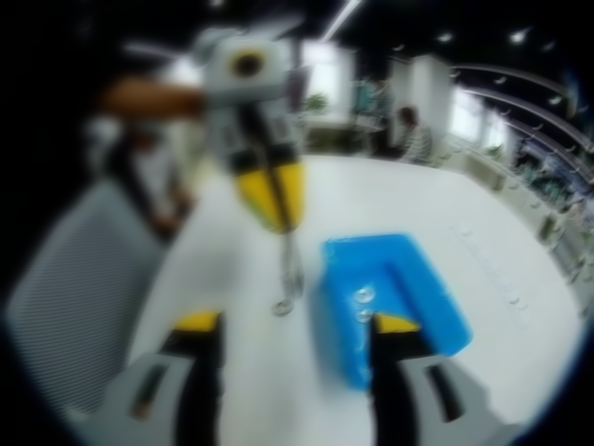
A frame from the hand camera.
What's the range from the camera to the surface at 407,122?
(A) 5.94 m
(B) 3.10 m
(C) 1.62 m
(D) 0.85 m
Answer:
(C) 1.62 m
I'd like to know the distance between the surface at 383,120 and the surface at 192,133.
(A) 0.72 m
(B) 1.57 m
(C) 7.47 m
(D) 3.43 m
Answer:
(D) 3.43 m
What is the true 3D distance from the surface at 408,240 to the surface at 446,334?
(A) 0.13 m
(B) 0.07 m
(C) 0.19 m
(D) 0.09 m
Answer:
(A) 0.13 m
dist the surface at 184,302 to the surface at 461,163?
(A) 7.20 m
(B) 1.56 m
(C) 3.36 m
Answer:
(C) 3.36 m
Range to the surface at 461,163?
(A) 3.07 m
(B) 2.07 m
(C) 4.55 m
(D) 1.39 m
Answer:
(B) 2.07 m
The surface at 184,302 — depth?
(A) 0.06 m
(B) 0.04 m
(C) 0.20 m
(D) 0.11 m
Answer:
(C) 0.20 m
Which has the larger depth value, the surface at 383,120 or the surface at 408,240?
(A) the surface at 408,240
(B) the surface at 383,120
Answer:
(B) the surface at 383,120
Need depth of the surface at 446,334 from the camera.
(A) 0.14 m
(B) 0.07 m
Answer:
(A) 0.14 m
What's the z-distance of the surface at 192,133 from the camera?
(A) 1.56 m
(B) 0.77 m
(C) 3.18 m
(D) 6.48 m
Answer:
(C) 3.18 m
